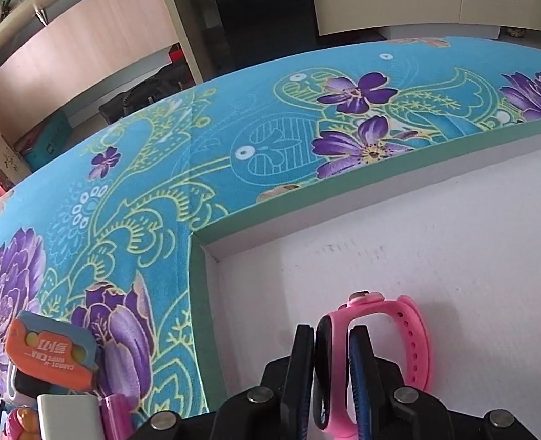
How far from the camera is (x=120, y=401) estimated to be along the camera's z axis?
14.7 cm

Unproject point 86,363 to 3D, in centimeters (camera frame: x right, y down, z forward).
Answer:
(-12.0, 8.3, 15.8)

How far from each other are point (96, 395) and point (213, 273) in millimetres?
119

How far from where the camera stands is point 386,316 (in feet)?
0.455

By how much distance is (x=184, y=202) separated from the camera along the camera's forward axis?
0.737 ft

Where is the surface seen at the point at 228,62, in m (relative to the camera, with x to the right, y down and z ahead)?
(-0.211, -0.706, 1.286)

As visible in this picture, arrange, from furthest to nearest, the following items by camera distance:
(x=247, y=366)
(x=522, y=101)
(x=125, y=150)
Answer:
(x=125, y=150) → (x=522, y=101) → (x=247, y=366)

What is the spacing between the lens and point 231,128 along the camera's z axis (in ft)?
0.844

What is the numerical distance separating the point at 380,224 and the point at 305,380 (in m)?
0.117

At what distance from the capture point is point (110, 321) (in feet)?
0.619

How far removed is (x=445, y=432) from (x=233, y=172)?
0.207 metres

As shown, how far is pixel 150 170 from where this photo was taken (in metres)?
0.256

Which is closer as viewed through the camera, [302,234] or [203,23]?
[302,234]

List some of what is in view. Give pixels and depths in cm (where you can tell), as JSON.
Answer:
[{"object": "pink wristband", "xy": [414, 341], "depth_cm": 11.9}, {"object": "white charger", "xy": [72, 436]}, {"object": "pink tube", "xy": [115, 420], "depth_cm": 13.8}, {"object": "orange knife card", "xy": [49, 351]}, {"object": "shallow mint-rimmed box", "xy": [372, 176], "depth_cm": 16.6}]

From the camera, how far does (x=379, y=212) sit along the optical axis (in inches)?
6.92

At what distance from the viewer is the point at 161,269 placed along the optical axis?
0.653 ft

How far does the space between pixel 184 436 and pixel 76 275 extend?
0.681 ft

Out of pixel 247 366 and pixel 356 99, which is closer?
pixel 247 366
